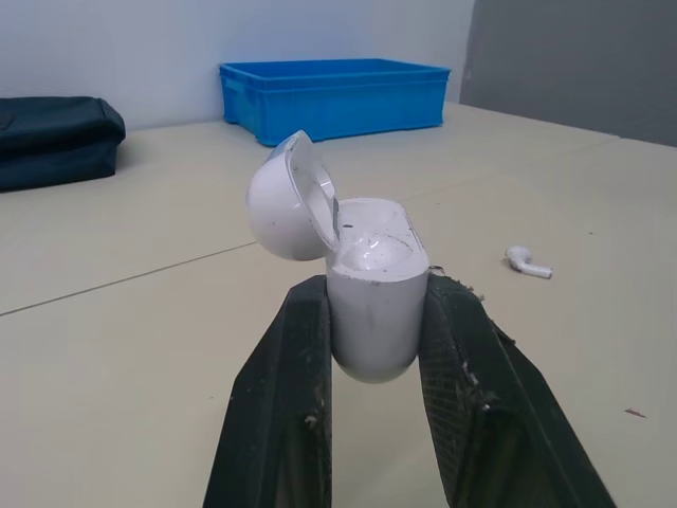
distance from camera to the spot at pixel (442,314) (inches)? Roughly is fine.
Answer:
roughly 3 inches
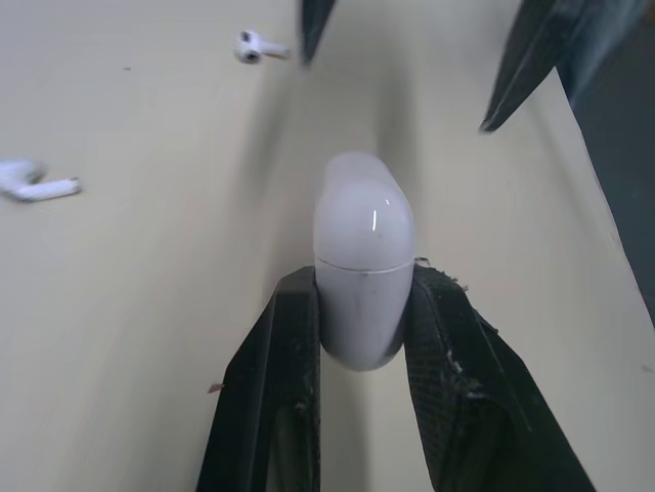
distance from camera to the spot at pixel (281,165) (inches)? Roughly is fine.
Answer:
roughly 8 inches
